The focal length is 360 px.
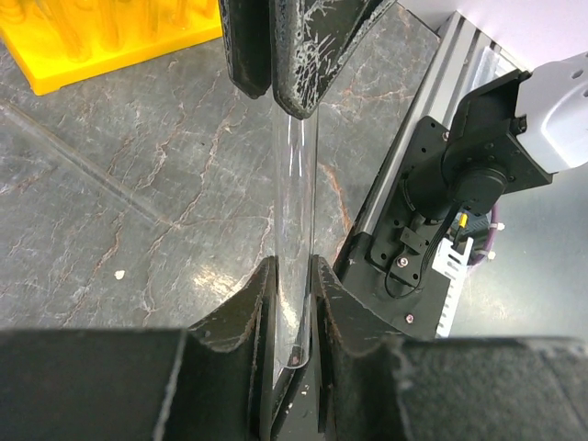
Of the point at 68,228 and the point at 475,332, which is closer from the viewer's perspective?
the point at 68,228

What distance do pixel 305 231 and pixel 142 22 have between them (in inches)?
11.22

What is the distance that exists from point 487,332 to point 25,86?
19.03 inches

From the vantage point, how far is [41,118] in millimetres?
280

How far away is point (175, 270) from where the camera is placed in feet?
0.940

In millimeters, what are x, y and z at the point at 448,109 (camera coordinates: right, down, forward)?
(189, -142, 453)

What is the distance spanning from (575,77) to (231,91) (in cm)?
27.3

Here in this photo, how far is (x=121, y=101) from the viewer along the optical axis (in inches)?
12.06

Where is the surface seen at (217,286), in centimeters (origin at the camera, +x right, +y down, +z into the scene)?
(-6.7, 5.3, 29.5)

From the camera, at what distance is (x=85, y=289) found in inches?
10.26

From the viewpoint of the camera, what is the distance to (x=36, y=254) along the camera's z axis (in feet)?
0.836

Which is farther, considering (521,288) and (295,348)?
(521,288)

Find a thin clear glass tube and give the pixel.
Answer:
(296, 211)

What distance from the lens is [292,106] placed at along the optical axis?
9.7 cm

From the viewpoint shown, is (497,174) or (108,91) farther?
(108,91)

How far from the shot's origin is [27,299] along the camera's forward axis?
0.809 ft

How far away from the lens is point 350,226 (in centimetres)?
35.6

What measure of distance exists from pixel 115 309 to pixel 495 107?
1.058ft
